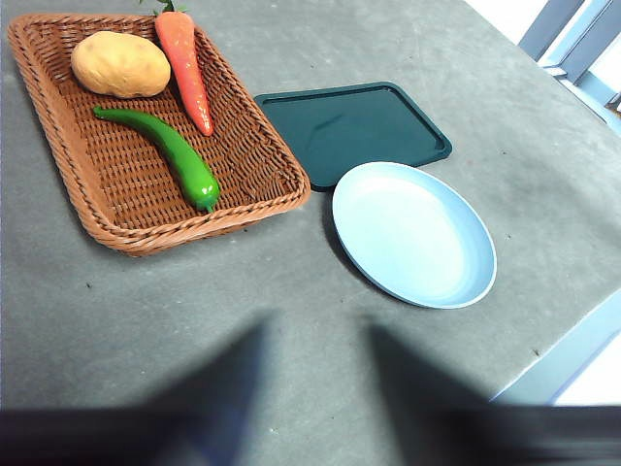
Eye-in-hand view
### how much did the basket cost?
Can't tell from the photo.

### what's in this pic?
A gray tabletop with a brown wicker basket holding a potato-like item, a carrot-like item and a green pepper, next to a dark green tray and a light blue plate, with blurry dark shapes at the bottom edge.

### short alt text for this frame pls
Wicker basket of vegetables beside a tray and a plate on a gray table.

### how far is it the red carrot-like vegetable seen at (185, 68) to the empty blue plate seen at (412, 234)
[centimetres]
31.0

